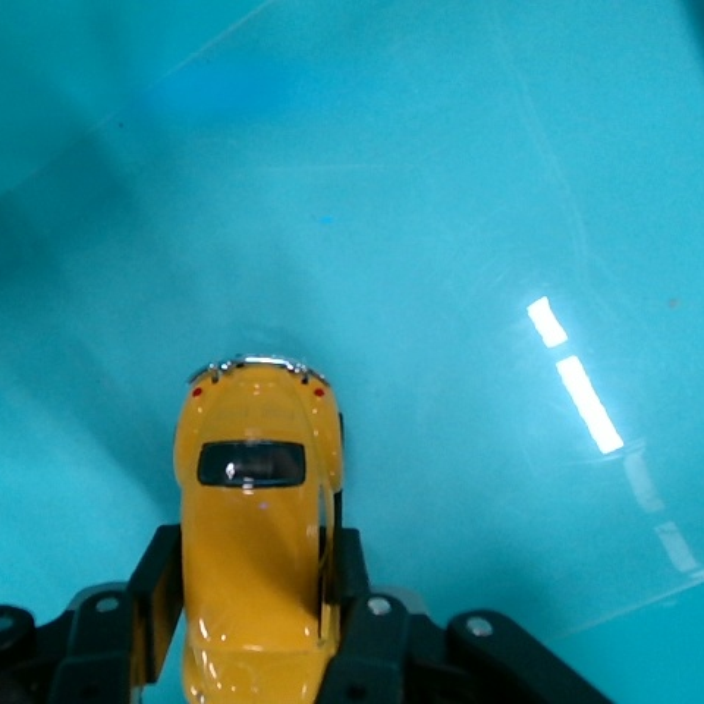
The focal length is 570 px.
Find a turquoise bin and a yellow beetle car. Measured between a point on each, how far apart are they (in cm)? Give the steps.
Turquoise bin: pixel (486, 209), depth ~ 15.9 cm
Yellow beetle car: pixel (260, 429), depth ~ 14.0 cm
Offset in the image plane ~ 8.6 cm
Depth offset = 15.9 - 14.0 = 1.9 cm
Total distance = sqrt(offset in the image plane**2 + depth offset**2) = sqrt(8.6**2 + 1.9**2) = 8.8 cm
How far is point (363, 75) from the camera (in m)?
0.152
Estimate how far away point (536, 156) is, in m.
0.155
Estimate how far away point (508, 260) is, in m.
0.163
